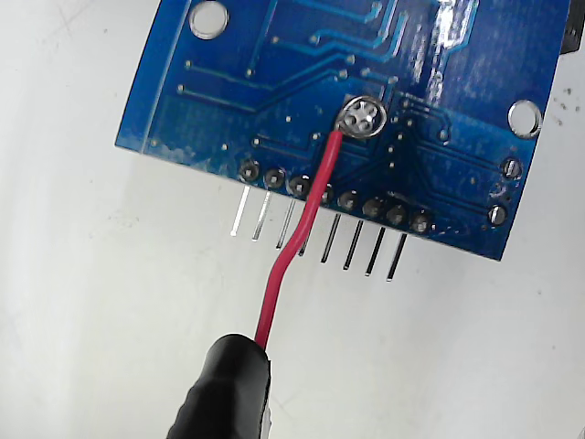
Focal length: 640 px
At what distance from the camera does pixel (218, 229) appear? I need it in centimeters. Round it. 21cm.
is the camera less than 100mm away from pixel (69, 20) No.
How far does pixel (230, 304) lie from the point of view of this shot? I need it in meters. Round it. 0.22m.
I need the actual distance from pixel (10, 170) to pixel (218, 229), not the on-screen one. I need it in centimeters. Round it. 8cm.
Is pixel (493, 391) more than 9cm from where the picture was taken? Yes.
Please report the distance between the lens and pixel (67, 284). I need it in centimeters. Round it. 22cm.
